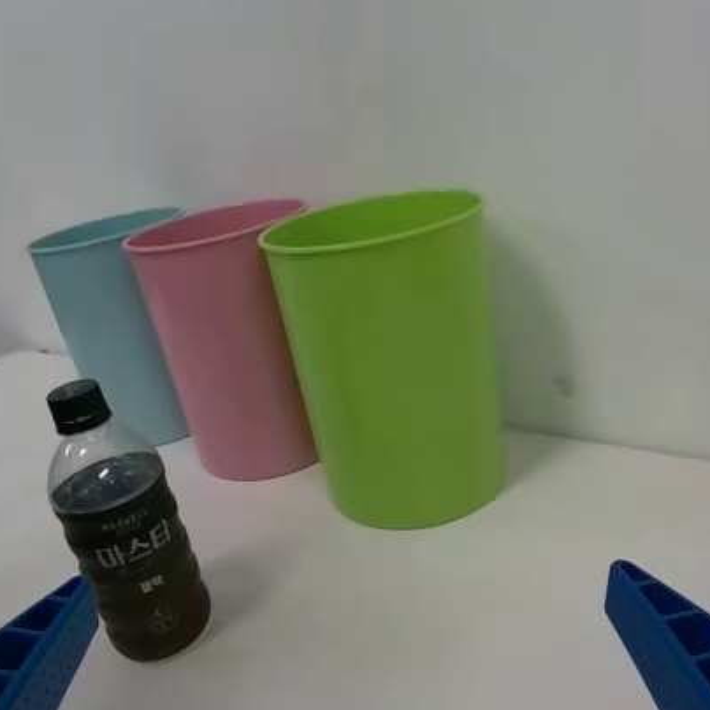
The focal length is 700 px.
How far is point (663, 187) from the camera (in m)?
0.47
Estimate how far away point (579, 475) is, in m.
0.54
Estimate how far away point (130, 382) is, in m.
0.70
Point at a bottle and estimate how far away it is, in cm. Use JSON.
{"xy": [127, 547], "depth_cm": 40.4}
